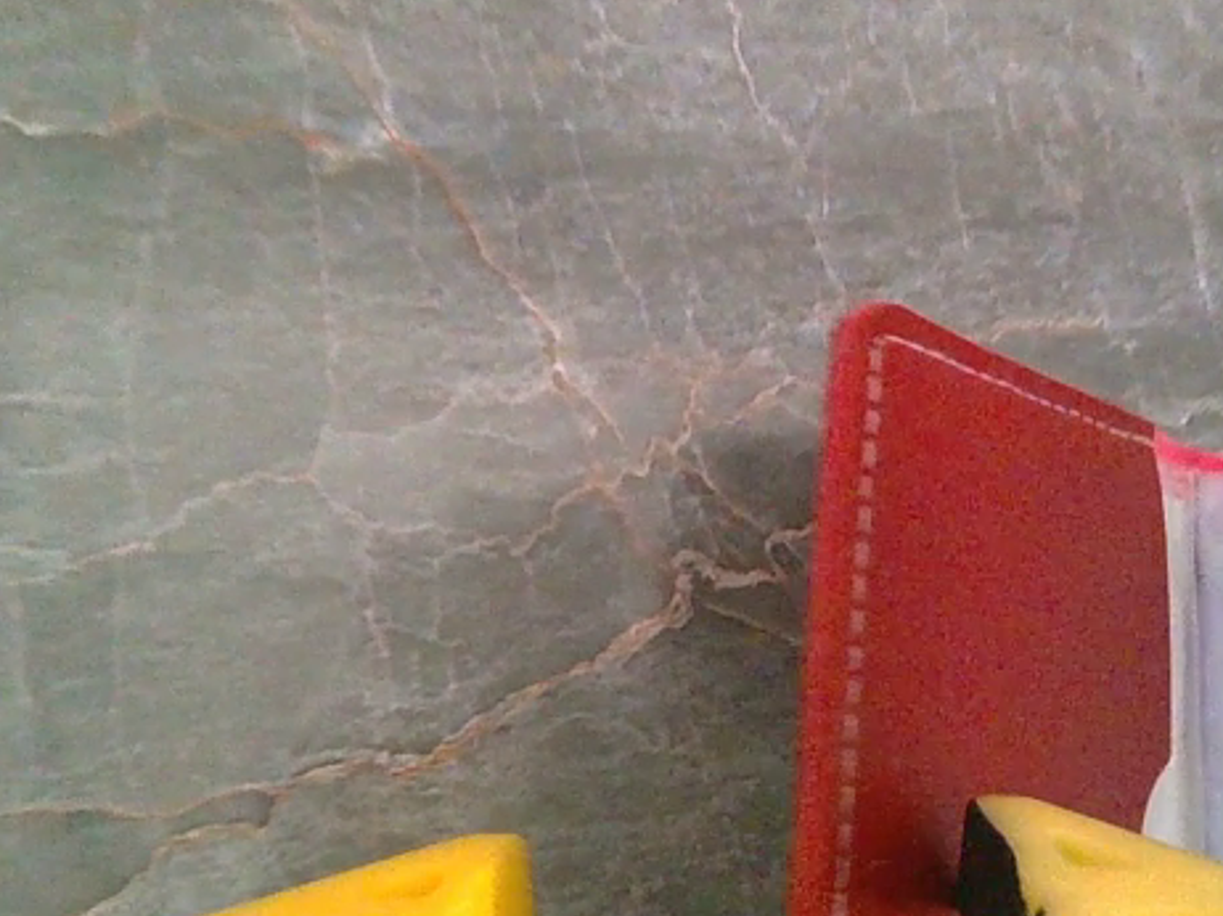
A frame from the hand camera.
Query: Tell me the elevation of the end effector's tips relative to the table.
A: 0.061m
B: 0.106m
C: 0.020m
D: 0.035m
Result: D: 0.035m
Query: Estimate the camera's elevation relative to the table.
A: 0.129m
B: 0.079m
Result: A: 0.129m
